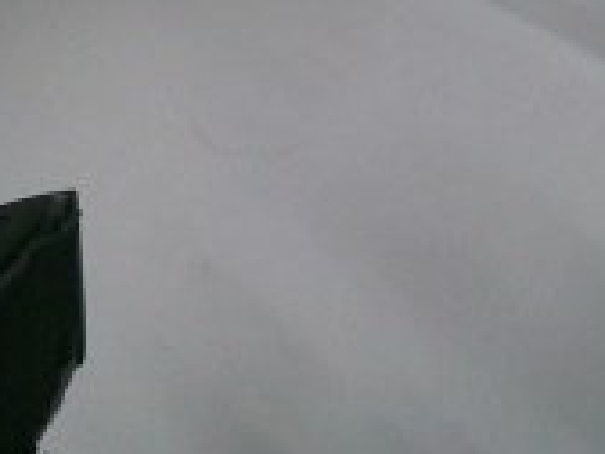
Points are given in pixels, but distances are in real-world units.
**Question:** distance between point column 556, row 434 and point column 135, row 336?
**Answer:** 3 inches

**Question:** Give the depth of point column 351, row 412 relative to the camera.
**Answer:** 6 inches

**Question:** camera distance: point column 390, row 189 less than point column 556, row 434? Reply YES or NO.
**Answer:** NO

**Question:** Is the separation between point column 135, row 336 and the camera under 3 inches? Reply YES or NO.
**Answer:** NO

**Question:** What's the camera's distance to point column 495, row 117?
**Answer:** 7 inches

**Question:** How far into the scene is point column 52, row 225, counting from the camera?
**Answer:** 3 inches

